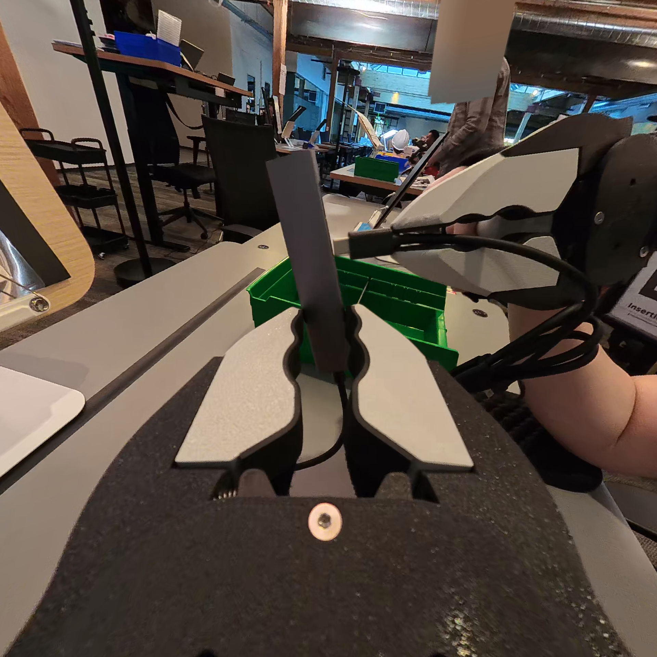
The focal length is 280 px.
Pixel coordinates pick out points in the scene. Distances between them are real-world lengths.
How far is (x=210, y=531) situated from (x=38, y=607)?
0.087 ft

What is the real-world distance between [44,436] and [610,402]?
0.579 metres

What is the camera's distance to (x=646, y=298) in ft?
2.005

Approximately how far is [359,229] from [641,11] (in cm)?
596.5

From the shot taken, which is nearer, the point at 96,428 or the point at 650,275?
the point at 96,428

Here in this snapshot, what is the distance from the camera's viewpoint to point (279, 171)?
0.119 metres

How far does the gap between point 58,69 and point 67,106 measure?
38.1 cm

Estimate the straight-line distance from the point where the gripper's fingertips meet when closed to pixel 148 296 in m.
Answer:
0.484

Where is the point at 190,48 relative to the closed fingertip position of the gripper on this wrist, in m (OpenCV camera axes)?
(-0.989, -2.007, 1.838)

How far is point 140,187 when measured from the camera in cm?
210.9

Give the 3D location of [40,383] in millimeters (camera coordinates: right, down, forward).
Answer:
(-331, 63, 317)

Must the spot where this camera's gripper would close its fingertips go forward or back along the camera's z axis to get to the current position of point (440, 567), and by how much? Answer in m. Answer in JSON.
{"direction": "back", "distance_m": 0.100}

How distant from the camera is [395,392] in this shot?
3.20 inches

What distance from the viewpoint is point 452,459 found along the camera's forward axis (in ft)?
0.210

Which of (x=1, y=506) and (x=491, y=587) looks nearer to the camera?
(x=491, y=587)

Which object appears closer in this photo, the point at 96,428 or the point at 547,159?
the point at 547,159

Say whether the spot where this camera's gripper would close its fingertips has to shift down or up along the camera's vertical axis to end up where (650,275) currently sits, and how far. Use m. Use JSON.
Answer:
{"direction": "up", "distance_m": 0.108}

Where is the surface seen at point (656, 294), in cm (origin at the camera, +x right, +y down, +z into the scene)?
(70.8, -7.4, 59.6)

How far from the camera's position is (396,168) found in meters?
1.744

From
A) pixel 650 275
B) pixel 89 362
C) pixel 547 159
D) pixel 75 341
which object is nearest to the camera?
pixel 547 159

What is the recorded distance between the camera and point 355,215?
55.50 inches

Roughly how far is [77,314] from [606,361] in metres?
0.702

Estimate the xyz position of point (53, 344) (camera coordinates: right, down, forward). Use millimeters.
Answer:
(-370, 21, 372)

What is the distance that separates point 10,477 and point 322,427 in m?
0.286

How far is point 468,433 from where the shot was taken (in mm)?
70

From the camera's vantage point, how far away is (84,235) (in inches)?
82.88

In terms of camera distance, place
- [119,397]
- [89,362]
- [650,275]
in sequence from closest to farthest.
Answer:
[119,397] < [89,362] < [650,275]
